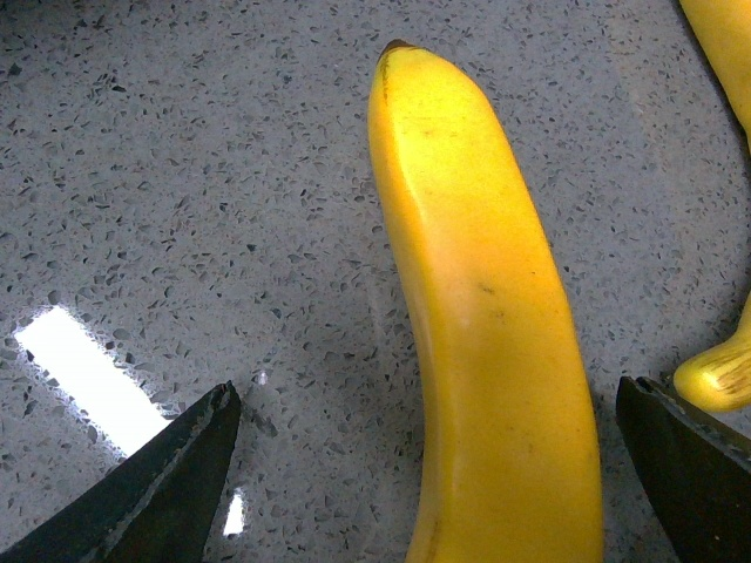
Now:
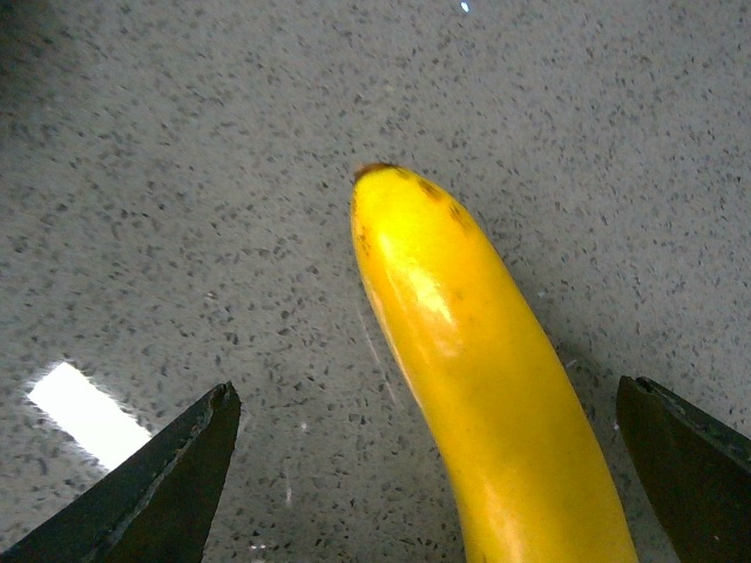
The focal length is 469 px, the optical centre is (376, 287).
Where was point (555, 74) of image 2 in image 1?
out of view
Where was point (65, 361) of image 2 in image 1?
out of view
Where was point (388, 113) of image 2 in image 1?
out of view
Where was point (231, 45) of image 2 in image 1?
out of view
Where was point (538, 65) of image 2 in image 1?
out of view
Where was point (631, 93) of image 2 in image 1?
out of view
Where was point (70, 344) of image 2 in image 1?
out of view
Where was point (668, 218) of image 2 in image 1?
out of view
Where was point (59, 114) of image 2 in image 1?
out of view
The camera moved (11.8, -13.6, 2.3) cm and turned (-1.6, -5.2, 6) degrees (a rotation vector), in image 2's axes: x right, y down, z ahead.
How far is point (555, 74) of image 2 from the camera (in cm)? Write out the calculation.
Match in image 1: out of view, so can't triangulate
Depth ≈ 17.4 cm
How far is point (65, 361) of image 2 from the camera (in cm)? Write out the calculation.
Match in image 1: out of view, so can't triangulate
Depth ≈ 13.4 cm
